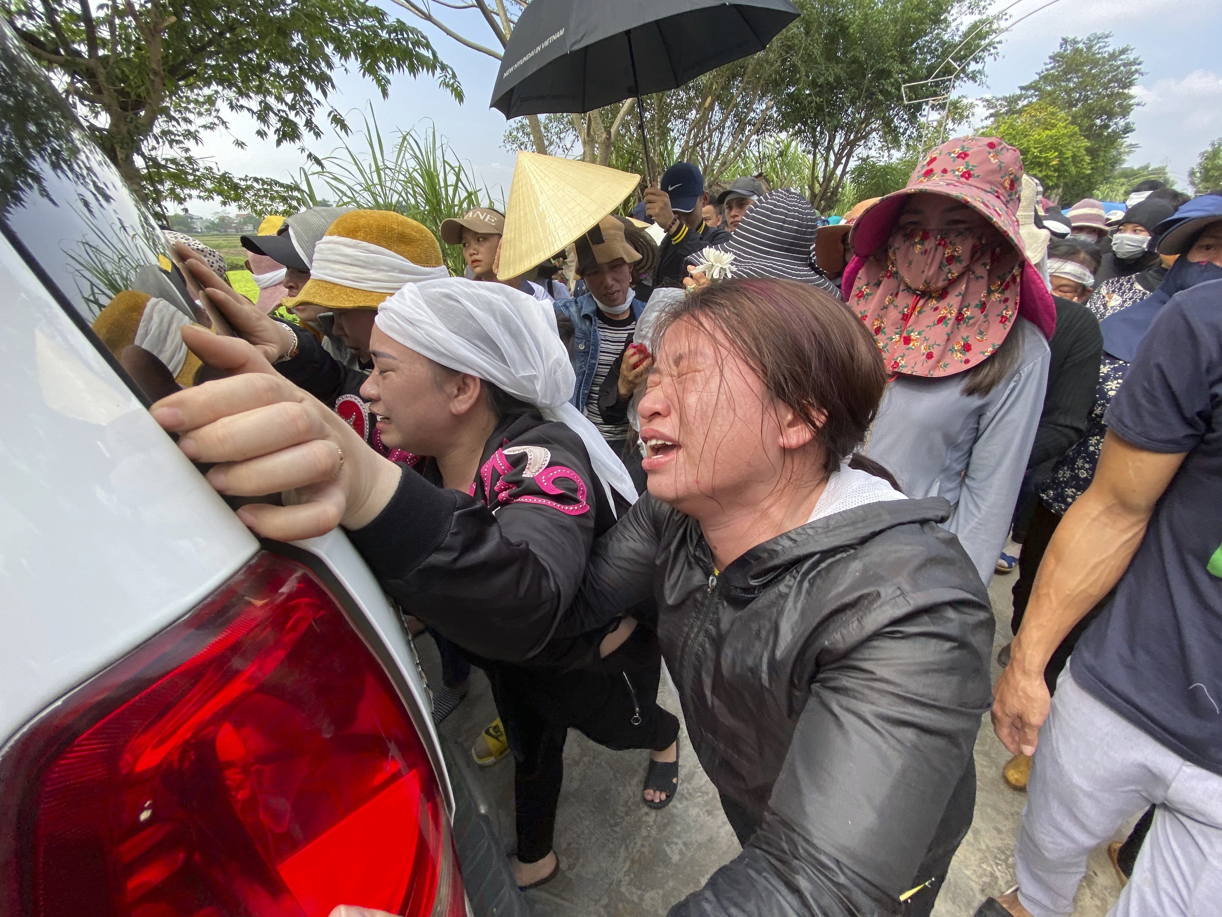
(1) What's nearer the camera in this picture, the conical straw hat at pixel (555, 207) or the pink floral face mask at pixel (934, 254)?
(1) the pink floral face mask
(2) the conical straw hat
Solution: (1) the pink floral face mask
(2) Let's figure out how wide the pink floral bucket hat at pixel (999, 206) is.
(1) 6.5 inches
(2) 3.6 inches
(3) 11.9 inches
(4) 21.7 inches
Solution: (3) 11.9 inches
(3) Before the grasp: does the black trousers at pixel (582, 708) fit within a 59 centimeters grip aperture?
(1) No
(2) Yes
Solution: (2) Yes
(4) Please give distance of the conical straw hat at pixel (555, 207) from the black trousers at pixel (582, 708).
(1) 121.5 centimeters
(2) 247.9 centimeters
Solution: (1) 121.5 centimeters
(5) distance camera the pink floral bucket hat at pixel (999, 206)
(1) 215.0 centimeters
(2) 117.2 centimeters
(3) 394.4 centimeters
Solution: (2) 117.2 centimeters
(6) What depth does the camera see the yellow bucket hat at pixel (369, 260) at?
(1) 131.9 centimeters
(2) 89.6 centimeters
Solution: (1) 131.9 centimeters
